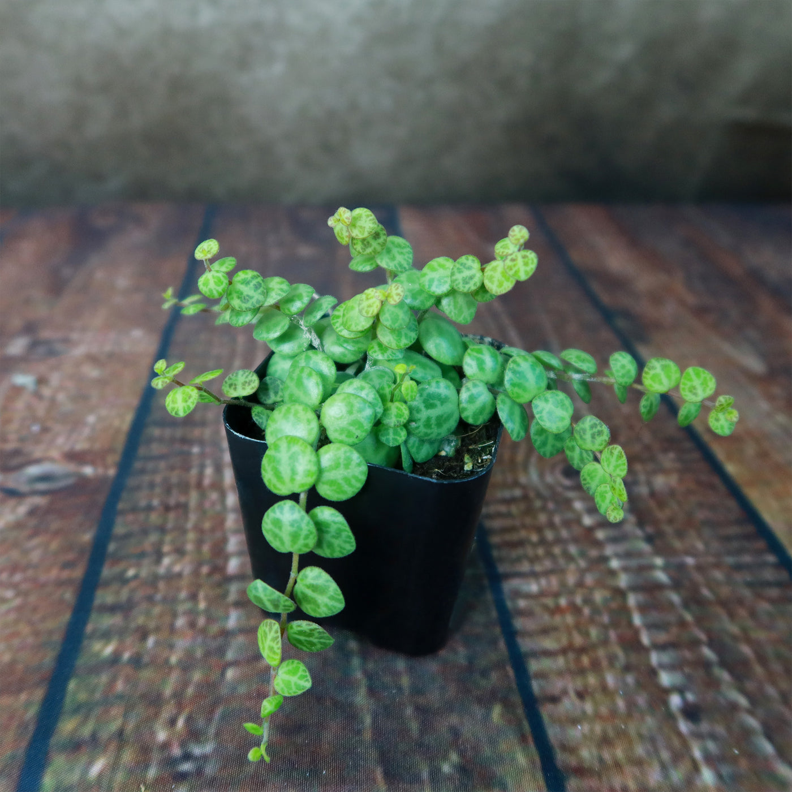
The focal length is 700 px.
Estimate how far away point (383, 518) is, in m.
0.18
